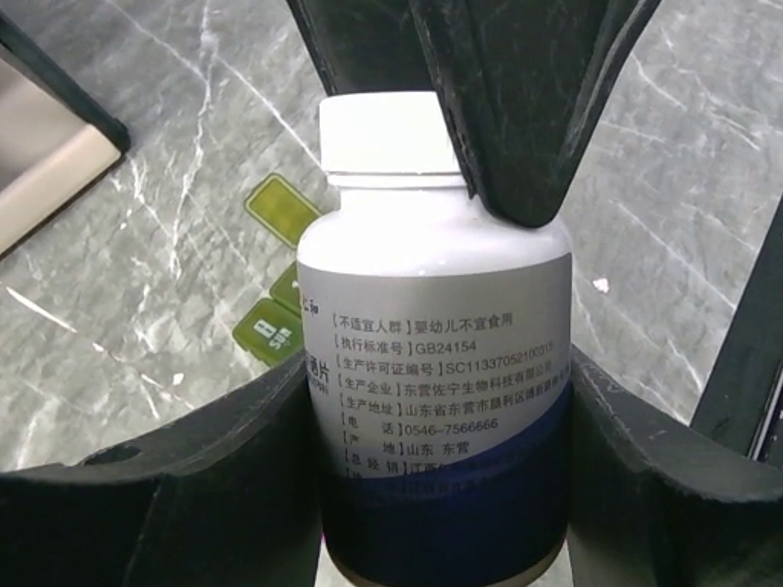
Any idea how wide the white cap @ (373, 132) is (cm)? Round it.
Around 1 cm across.
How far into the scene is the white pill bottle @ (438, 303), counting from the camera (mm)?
The white pill bottle @ (438, 303) sits about 88 mm away.
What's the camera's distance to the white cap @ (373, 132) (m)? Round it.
About 0.09 m from the camera.
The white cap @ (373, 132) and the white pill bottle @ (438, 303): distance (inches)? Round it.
About 1 in.
